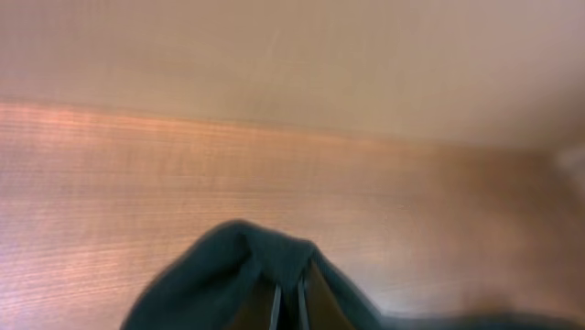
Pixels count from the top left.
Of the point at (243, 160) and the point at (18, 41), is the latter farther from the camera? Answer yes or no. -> no
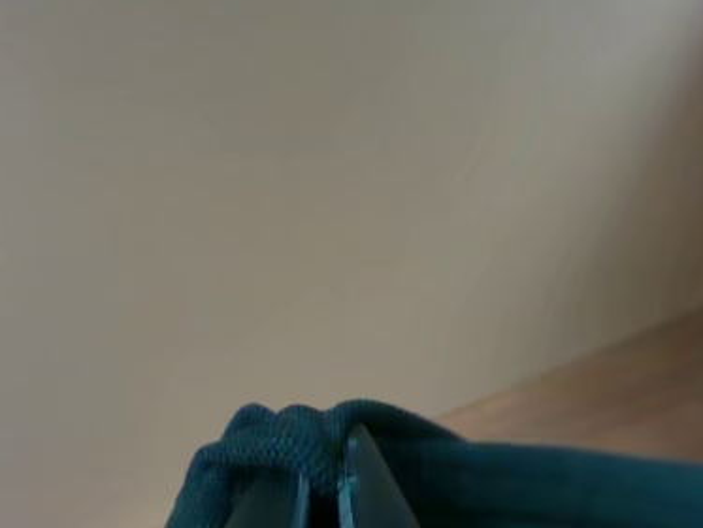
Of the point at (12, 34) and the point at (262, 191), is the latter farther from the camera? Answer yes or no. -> yes
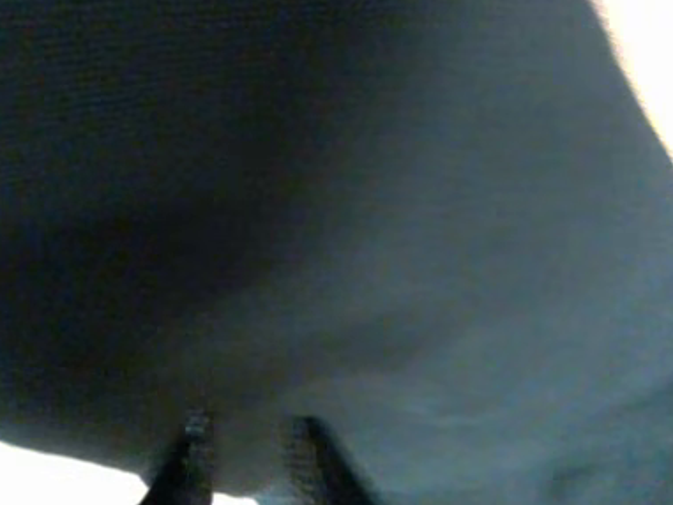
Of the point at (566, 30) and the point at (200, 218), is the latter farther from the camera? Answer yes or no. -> no
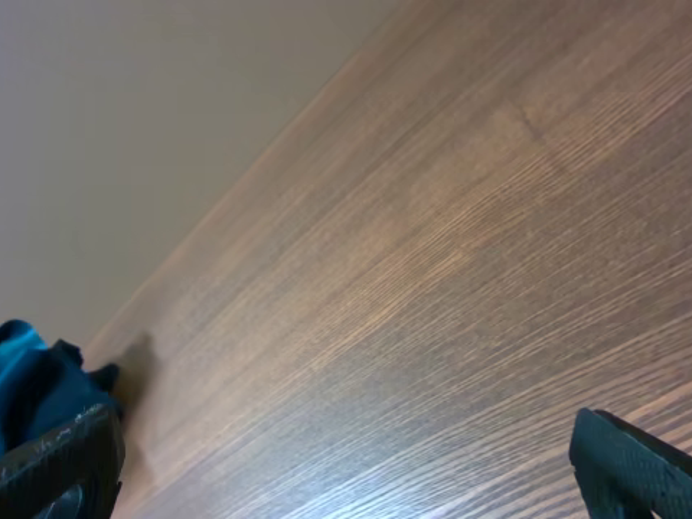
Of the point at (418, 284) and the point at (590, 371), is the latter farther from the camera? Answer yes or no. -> no
